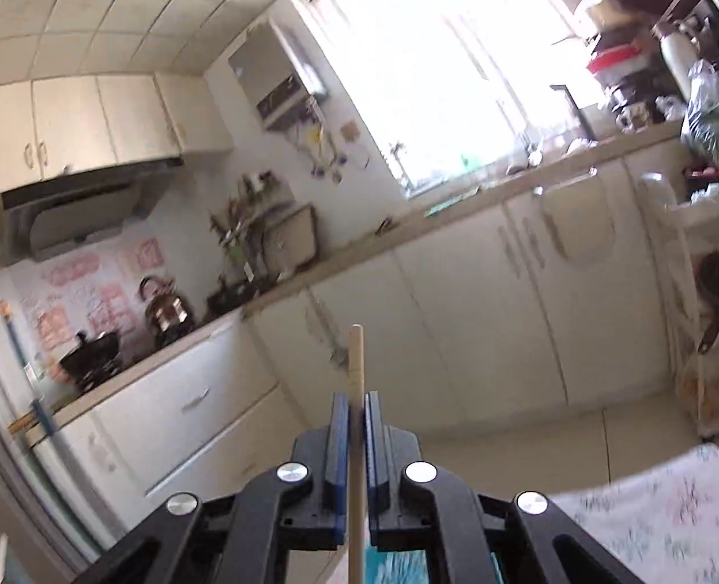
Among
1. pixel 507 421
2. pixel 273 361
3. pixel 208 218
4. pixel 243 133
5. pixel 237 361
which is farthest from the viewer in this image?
pixel 208 218

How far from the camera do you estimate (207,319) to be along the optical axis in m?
1.583

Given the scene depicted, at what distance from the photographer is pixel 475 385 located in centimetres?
110.7

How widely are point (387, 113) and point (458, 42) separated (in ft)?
1.687

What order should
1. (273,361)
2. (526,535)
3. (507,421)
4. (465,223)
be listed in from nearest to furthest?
(526,535)
(465,223)
(507,421)
(273,361)

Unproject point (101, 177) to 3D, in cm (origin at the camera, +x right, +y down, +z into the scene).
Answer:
(-108.5, -51.0, 115.6)

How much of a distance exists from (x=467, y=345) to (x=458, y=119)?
1.010 m

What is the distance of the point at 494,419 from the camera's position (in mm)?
1113

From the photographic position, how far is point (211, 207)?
206.9 cm

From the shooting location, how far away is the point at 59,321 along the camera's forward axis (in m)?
1.164

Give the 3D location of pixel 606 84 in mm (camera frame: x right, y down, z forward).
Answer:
(876, -762, 871)

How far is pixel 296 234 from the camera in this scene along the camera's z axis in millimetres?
1797

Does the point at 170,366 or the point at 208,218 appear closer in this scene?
the point at 170,366

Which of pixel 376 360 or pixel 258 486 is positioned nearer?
pixel 258 486

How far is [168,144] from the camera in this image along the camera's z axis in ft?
4.802

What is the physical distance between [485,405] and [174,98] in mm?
2115

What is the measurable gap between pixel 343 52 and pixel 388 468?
1965 millimetres

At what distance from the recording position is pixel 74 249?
1317 mm

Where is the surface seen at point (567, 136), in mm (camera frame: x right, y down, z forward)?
(821, -631, 1136)

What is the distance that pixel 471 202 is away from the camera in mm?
939

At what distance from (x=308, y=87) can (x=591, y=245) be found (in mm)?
1343

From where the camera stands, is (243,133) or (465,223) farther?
(243,133)

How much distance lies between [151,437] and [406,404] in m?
0.932
